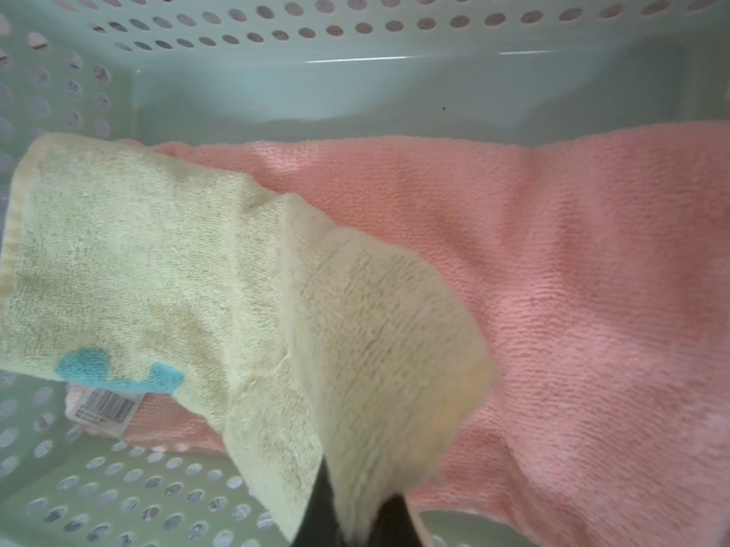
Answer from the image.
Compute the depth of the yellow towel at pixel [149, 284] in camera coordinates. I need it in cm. Depth: 14.0 centimetres.
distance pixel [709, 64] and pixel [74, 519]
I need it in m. About 0.351 metres apart.
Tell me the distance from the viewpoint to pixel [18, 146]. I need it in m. Approximately 0.147 metres.
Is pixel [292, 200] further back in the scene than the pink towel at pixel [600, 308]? Yes.
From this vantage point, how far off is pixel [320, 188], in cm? About 14.6 centimetres from the camera.
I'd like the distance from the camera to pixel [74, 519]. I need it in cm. The camera is 15.0 centimetres from pixel [74, 519].
